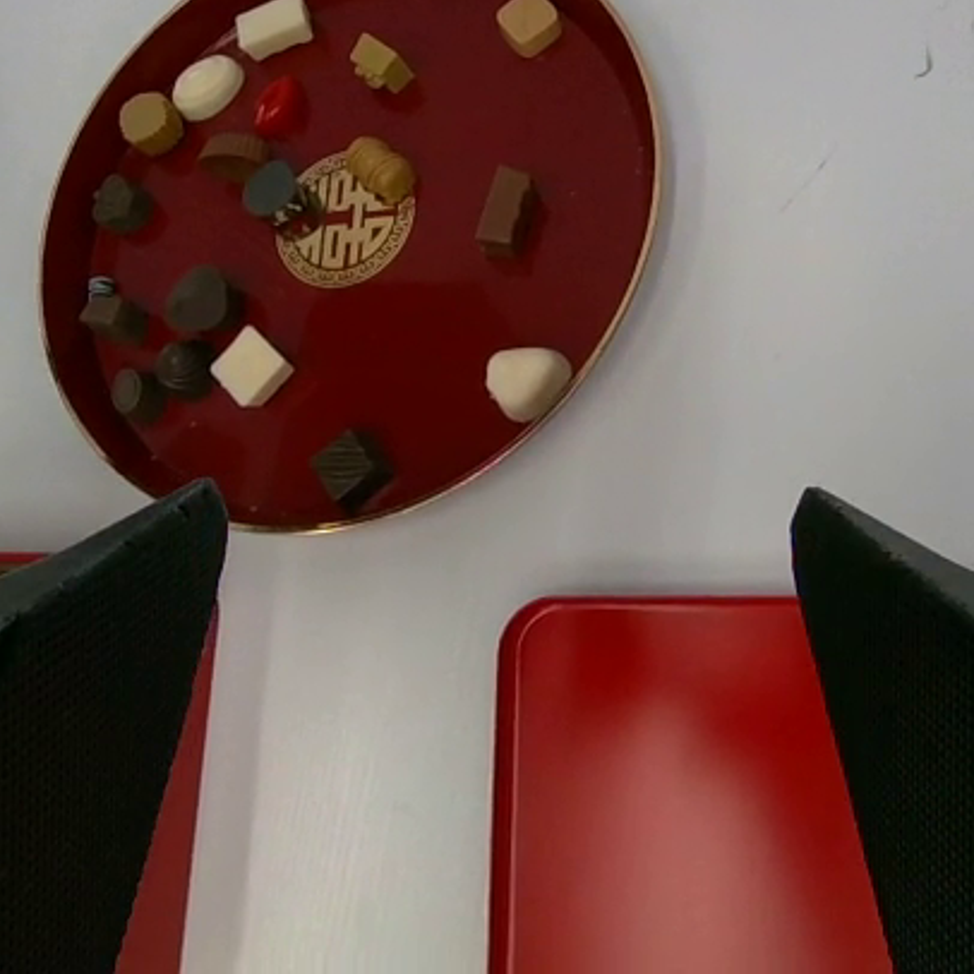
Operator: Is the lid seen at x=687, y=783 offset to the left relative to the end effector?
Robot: nope
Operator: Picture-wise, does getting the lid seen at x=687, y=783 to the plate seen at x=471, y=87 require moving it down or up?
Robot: up
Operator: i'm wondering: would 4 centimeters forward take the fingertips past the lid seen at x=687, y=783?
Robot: yep
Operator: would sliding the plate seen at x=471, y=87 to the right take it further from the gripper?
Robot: nope
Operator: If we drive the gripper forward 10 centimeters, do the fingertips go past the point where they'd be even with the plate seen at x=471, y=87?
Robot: nope
